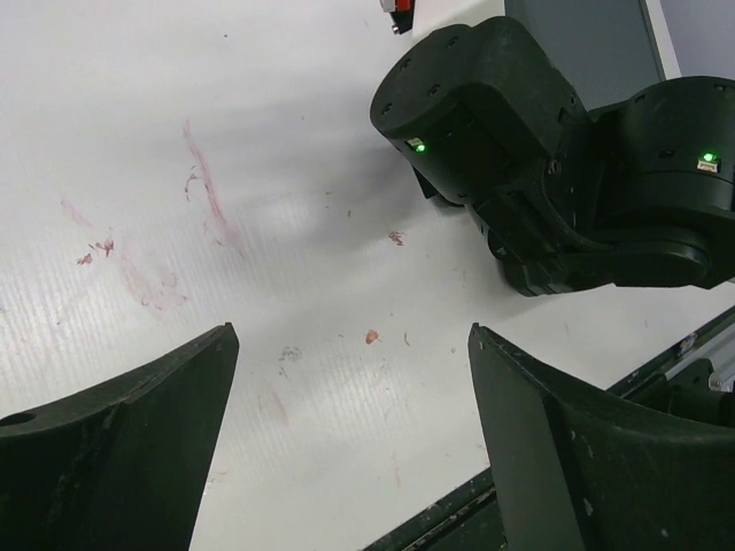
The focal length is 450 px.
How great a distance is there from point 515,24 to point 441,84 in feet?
0.119

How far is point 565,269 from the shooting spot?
229 mm

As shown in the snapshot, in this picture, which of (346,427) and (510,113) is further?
(346,427)

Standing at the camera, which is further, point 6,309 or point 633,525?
point 6,309

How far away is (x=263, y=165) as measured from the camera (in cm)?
35.7

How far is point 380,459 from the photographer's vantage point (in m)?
0.373

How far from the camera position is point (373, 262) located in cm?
39.2

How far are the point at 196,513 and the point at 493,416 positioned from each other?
84 millimetres

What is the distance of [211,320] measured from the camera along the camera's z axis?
327 mm

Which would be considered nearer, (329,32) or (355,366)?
(355,366)

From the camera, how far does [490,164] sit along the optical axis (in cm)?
19.8

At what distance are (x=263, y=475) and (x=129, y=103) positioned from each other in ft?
0.939

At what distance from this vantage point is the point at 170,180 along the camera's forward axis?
1.066 feet

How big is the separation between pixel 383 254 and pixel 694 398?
42.1cm

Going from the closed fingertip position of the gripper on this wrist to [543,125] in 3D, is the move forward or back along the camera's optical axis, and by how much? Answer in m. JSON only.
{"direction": "forward", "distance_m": 0.036}

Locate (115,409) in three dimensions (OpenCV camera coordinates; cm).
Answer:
(-4.7, 2.3, 8.2)

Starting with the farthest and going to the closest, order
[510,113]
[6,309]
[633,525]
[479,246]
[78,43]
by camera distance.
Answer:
[479,246], [78,43], [6,309], [510,113], [633,525]

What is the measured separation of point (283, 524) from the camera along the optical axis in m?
0.332

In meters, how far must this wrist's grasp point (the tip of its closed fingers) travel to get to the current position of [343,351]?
0.225

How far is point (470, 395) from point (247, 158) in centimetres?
28.7

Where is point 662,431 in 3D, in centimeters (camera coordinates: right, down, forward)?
(4.2, 2.1, 6.4)

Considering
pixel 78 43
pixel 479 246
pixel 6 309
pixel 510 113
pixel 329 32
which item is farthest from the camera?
pixel 479 246

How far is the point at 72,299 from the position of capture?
0.953 ft

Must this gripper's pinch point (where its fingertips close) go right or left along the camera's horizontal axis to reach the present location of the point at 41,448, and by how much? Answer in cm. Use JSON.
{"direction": "left", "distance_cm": 4.0}

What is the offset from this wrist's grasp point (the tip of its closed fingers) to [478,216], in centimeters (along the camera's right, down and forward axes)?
(6.2, -5.2, 8.3)

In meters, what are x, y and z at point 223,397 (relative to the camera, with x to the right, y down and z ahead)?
(-0.046, 0.036, 0.139)

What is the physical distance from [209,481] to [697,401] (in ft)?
1.750
